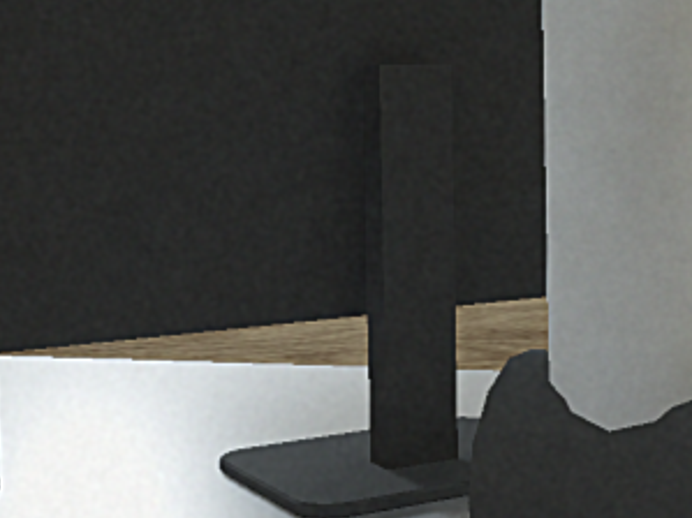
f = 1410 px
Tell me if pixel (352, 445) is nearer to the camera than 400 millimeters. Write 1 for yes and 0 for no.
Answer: 0
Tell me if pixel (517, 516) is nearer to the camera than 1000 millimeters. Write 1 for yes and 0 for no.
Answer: 1
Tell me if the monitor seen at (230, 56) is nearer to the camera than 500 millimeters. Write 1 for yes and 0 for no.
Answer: 0
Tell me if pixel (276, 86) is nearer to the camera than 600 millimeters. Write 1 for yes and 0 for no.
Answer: 0
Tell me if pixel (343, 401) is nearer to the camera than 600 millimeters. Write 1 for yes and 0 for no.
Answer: 0
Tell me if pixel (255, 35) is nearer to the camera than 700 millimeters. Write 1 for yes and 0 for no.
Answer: 0
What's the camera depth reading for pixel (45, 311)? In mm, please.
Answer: 865
